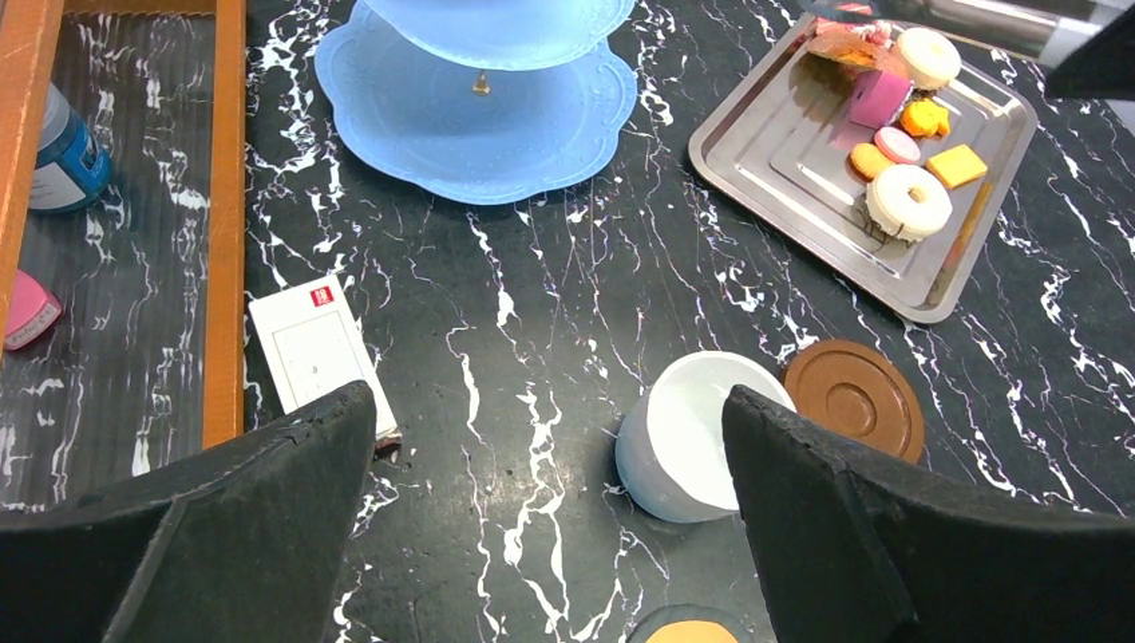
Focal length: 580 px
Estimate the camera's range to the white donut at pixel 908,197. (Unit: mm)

484

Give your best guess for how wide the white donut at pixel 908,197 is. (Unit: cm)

6.6

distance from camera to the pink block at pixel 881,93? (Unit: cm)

53.2

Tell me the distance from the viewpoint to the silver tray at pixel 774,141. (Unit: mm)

531

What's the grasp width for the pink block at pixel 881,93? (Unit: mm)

47

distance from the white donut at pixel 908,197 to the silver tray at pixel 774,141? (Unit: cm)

12.3

